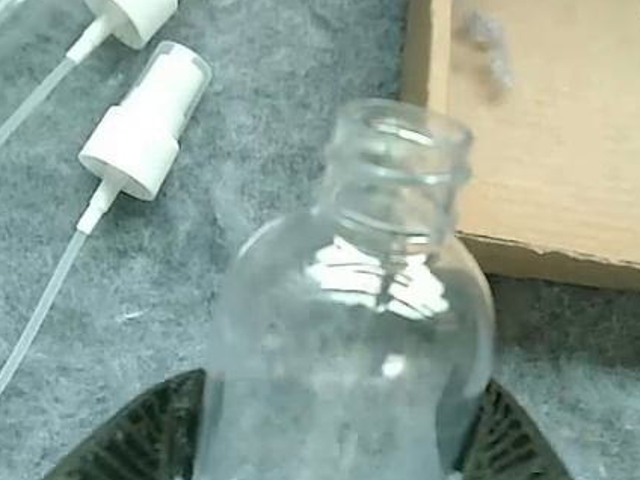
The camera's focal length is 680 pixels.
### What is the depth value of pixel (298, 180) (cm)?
20.3

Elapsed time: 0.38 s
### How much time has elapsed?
0.38 s

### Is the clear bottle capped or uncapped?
Uncapped

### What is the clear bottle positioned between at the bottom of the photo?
The clear bottle is between two dark, ribbed gripper fingers.

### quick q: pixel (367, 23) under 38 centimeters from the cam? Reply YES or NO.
YES

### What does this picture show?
A gripper holds a clear bottle above a grey fuzzy surface, with white spray pump tops on the left and part of a cardboard box at the upper right.

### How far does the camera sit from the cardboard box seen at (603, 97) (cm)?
21.8

